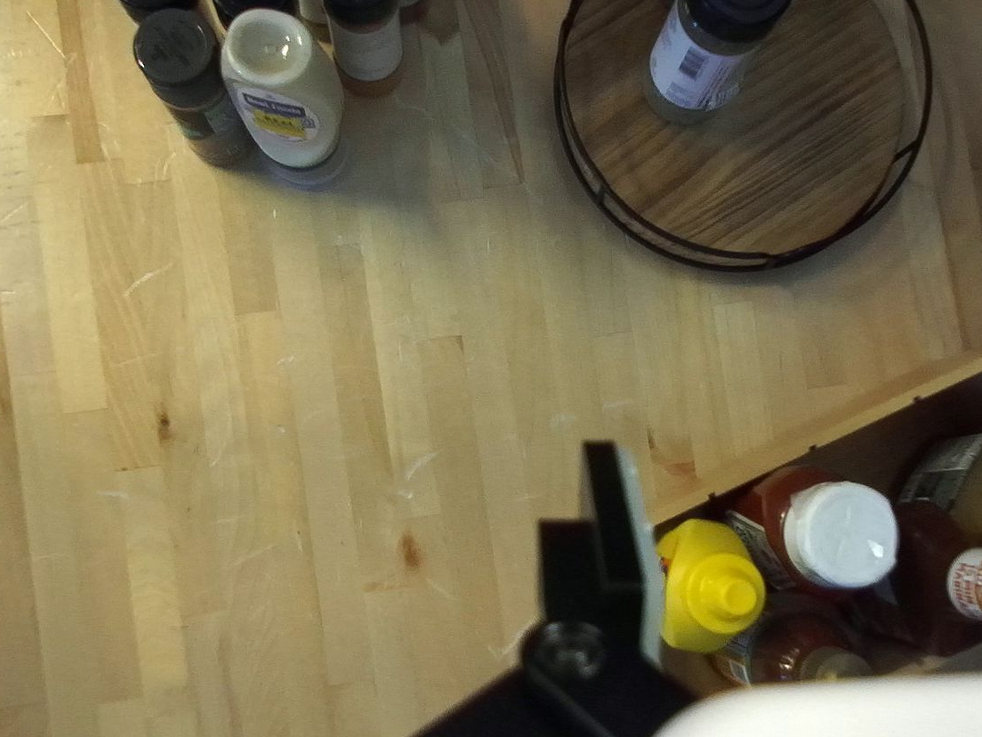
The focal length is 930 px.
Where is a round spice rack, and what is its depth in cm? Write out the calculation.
Location: (736, 192)
Opposite edges: (560, 133), (925, 133)
Apparent size = 925 - 560 = 365 px
Real size ~ 24.4 cm
Depth = focal length * real size / apparent size = 930 * 24.4 / 365 = 62.2 cm
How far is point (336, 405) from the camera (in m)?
0.60
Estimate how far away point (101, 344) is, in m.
0.59
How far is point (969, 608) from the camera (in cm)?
46.1
